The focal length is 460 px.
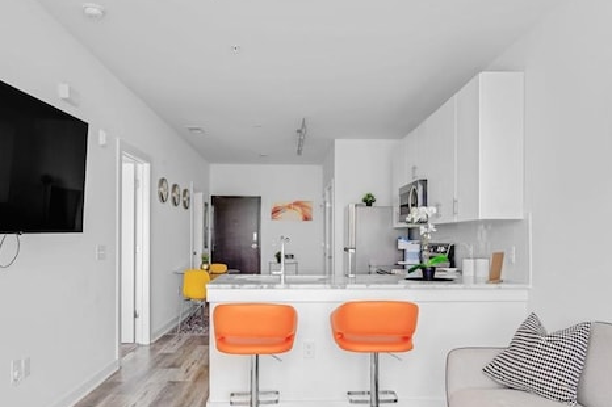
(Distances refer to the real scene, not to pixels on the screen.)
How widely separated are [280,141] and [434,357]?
4396mm

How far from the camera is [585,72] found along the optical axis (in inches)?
105

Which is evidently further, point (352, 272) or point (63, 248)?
point (352, 272)

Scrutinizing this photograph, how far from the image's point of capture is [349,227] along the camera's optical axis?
6.38m

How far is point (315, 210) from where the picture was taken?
30.6 feet

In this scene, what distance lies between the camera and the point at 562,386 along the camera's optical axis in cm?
217

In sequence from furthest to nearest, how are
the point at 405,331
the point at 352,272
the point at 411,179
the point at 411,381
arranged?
the point at 352,272
the point at 411,179
the point at 411,381
the point at 405,331

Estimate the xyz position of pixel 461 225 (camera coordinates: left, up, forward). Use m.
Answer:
(-1.53, -0.22, 4.54)

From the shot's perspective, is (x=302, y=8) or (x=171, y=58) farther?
(x=171, y=58)

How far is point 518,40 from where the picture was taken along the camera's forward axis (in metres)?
3.43

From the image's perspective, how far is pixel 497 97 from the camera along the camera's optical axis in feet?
10.9

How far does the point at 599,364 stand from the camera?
6.99 ft

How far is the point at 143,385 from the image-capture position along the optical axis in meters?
3.76

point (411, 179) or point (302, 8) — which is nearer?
point (302, 8)

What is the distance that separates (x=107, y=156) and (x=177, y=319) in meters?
3.09

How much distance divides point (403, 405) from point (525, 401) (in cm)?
127

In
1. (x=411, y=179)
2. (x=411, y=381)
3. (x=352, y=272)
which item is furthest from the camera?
(x=352, y=272)

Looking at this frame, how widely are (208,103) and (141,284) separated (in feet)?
7.19

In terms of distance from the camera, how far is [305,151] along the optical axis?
786 centimetres

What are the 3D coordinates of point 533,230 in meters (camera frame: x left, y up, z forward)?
(-1.56, -0.19, 3.17)

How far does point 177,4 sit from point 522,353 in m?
2.84

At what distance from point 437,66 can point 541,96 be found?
1074 mm

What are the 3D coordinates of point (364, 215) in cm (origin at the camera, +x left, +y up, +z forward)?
(-80, -18, 629)
